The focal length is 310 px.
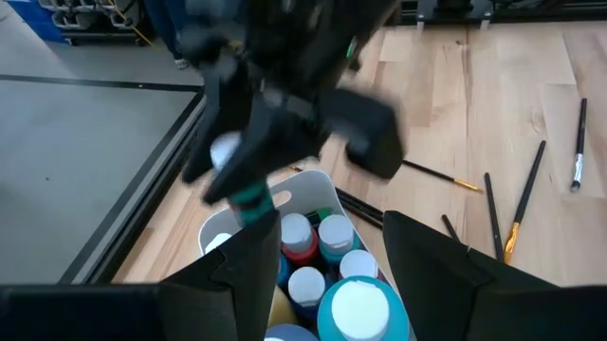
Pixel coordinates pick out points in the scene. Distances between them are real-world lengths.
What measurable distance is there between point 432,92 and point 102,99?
8.195ft

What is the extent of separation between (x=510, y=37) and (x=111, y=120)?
229.0 centimetres

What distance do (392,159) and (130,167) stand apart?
1906 millimetres

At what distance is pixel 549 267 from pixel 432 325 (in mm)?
301

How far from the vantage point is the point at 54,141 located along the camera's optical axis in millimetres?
2038

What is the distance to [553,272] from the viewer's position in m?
0.287

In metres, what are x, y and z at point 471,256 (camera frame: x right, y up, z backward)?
(0.038, -0.019, -0.069)

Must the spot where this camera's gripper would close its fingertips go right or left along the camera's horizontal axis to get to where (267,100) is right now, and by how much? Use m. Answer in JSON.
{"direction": "left", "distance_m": 0.032}

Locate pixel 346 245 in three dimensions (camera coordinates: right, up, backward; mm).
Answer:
(31, -56, -237)

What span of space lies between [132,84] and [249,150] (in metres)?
2.566

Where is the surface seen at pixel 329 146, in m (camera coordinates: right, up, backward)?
(0.033, 0.038, -0.432)

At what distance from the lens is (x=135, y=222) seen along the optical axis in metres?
0.394

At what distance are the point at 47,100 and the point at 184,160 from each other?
106.35 inches

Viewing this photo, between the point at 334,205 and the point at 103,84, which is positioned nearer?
the point at 334,205

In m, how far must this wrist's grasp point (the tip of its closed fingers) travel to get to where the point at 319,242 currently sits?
0.153

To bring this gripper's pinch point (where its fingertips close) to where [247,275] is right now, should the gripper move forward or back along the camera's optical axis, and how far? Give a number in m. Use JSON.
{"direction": "back", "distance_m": 0.041}

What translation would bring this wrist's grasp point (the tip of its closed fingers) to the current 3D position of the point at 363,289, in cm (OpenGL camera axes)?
(1.8, -3.8, -4.1)

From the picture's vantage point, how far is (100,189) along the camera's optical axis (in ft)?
5.526

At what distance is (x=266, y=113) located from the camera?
0.576ft

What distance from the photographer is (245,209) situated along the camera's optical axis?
8.19 inches

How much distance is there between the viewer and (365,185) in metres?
0.383

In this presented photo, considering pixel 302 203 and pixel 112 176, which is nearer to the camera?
pixel 302 203

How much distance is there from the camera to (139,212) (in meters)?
0.401

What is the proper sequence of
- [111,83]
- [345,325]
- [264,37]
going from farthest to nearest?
[111,83] → [264,37] → [345,325]

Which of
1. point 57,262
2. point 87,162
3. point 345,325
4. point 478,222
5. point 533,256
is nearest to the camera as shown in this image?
point 345,325

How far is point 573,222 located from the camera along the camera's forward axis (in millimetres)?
311

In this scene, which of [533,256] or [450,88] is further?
[450,88]
